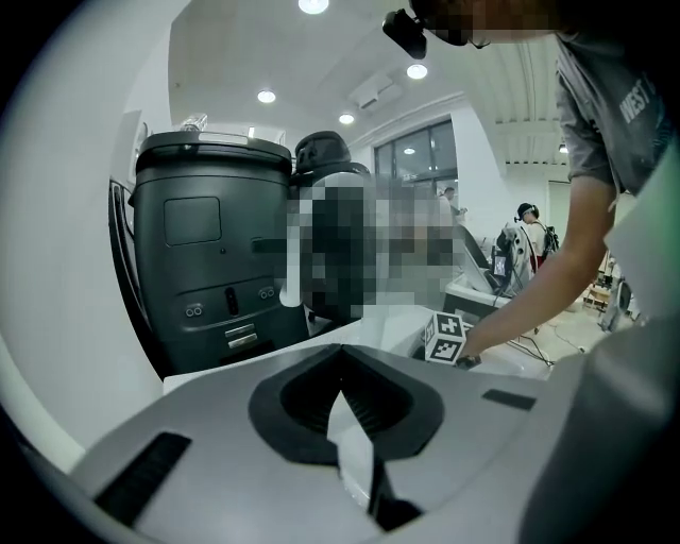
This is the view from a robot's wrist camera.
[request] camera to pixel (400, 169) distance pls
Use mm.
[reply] The camera is 5025 millimeters from pixel (400, 169).
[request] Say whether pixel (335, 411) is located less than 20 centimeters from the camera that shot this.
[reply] no
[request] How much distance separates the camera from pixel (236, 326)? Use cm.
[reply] I'd say 45 centimeters.
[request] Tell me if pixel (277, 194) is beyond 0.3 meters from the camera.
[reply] yes
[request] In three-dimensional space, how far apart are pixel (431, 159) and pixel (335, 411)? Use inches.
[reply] Just about 235 inches.
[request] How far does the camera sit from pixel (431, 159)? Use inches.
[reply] I'd say 159 inches.
